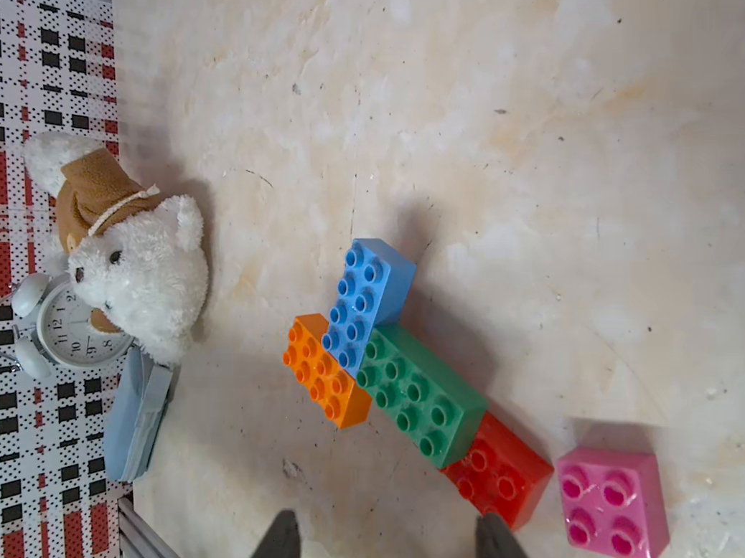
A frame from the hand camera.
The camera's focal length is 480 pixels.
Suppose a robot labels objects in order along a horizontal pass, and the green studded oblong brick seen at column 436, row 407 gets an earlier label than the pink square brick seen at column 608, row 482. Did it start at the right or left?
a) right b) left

b

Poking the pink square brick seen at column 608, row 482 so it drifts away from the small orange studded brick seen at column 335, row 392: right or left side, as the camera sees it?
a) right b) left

b

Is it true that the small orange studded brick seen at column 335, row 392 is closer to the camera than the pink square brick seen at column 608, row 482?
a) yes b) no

b

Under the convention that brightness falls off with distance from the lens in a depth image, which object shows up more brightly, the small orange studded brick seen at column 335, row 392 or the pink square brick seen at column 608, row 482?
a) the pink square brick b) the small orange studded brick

a

